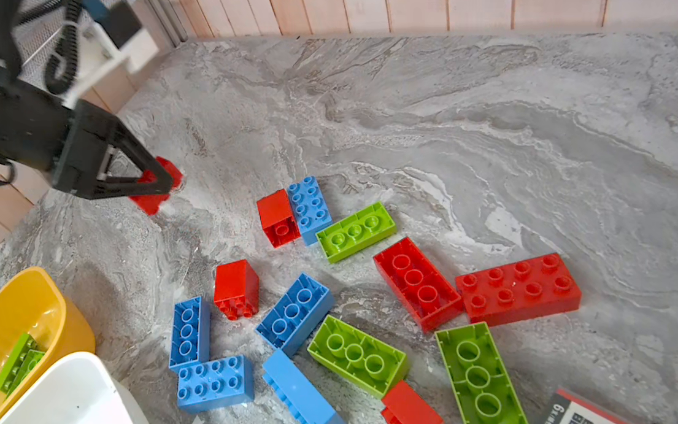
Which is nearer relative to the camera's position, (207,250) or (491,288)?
(491,288)

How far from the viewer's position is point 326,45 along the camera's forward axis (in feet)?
2.03

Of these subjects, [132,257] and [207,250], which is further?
[132,257]

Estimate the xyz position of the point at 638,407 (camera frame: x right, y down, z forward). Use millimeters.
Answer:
(159, 104, 283)

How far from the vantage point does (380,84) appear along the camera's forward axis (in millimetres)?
527

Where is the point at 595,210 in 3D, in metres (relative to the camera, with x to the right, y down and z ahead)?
(0.175, 0.001, 0.363)

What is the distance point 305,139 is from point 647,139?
28.9cm

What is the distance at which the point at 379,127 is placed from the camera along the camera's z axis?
0.48 metres

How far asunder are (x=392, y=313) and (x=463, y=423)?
95mm

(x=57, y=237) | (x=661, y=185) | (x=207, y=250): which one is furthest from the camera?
(x=57, y=237)

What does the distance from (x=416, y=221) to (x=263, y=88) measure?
32.5 cm

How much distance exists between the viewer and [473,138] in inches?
17.17

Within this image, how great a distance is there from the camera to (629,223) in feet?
1.15

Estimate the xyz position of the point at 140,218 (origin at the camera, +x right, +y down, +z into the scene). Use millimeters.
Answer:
(-269, 7, 514)

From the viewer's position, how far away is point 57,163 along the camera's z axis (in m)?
0.26

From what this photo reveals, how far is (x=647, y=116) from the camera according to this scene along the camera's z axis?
40.2cm

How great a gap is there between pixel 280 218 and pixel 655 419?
27.3 centimetres

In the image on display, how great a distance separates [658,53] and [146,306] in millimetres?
510

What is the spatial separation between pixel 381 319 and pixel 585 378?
0.12 m

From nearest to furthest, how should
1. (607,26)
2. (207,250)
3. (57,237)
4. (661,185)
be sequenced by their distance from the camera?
1. (661,185)
2. (207,250)
3. (607,26)
4. (57,237)

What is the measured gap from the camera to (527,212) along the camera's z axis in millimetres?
376

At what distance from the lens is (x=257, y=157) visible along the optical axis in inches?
20.30
